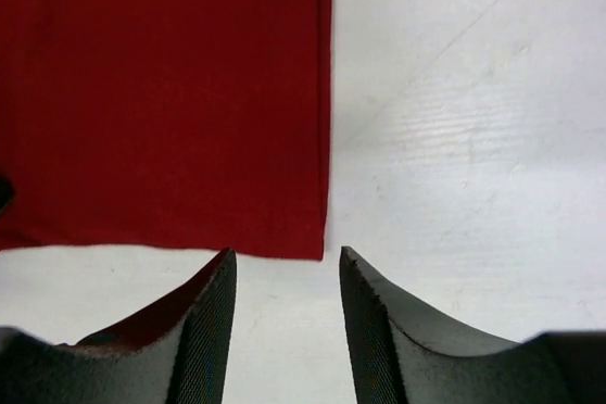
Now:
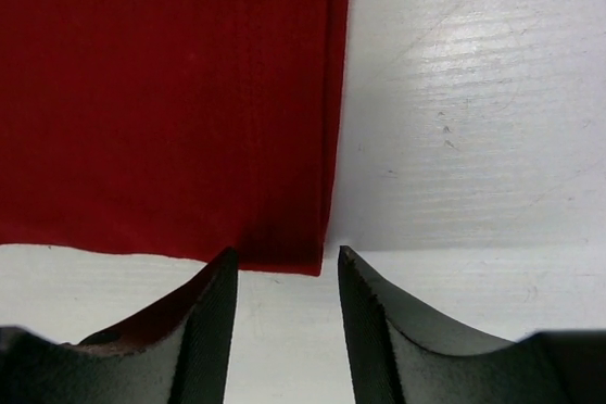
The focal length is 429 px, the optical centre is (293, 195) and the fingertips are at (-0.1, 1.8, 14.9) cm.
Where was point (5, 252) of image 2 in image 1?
[95, 250]
